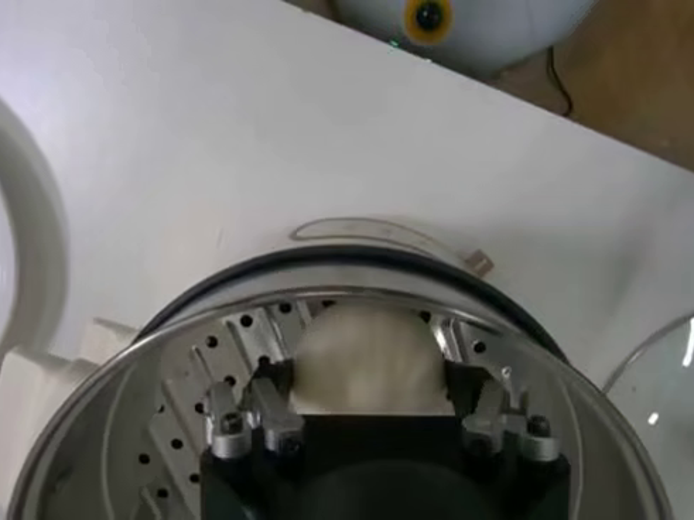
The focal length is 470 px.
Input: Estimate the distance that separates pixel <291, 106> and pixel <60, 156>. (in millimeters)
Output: 192 mm
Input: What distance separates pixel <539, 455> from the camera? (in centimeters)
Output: 14.7 cm
